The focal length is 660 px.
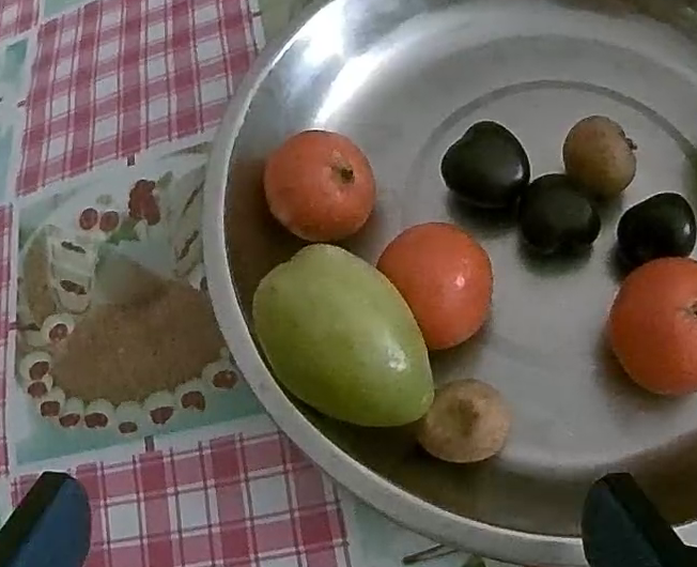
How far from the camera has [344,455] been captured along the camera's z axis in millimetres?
162

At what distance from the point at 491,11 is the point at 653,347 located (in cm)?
15.4

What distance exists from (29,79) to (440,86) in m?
0.21

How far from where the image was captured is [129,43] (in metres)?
0.29

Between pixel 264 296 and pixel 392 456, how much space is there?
0.179 feet

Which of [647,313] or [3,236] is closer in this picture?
[647,313]

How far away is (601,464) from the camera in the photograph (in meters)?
0.17

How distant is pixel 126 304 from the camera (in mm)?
232

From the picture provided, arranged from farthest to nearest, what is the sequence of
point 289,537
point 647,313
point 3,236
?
1. point 3,236
2. point 289,537
3. point 647,313

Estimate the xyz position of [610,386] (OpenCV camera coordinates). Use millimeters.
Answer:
(79, 31, 185)

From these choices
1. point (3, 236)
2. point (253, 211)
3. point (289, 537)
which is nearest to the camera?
point (289, 537)

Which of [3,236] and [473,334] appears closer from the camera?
[473,334]

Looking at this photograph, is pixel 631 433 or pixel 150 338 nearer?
pixel 631 433

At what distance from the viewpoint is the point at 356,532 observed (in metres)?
0.18

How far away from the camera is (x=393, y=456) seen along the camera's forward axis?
0.17m

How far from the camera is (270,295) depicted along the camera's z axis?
0.550 feet

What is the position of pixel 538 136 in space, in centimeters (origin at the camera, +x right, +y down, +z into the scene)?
(6.9, -5.4, 22.8)

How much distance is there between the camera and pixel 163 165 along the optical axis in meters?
0.26

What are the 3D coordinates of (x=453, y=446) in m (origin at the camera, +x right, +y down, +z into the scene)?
(0.028, 0.044, 0.171)

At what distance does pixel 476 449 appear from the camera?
171 mm

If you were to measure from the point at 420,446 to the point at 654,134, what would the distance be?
0.467 feet

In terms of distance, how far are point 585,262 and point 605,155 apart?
0.04 m

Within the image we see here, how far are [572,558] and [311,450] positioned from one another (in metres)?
0.07
